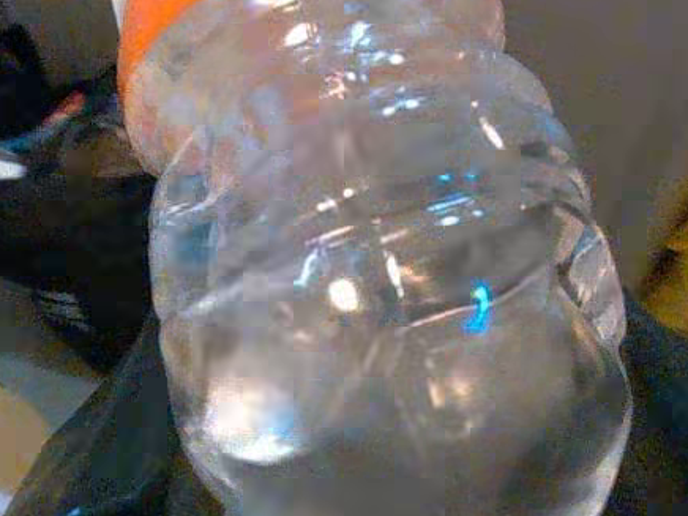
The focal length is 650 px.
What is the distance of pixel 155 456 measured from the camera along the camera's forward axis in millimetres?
64

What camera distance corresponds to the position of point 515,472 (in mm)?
63

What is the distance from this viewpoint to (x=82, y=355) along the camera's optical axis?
92.6 centimetres

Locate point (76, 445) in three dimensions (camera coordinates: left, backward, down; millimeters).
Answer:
(27, -65, 19)

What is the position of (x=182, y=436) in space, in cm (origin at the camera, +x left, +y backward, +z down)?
(1.7, -6.8, 1.9)

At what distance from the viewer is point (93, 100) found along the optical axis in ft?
2.947

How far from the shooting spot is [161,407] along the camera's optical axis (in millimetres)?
69

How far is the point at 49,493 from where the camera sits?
0.062 metres

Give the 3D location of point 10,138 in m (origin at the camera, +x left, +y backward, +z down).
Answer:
(0.486, -0.935, -0.175)

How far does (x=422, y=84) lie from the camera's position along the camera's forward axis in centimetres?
7.2

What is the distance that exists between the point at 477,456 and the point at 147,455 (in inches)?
1.27

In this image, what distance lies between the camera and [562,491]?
6.5 cm

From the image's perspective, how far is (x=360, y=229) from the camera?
0.066 metres

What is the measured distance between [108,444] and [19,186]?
32.45 inches
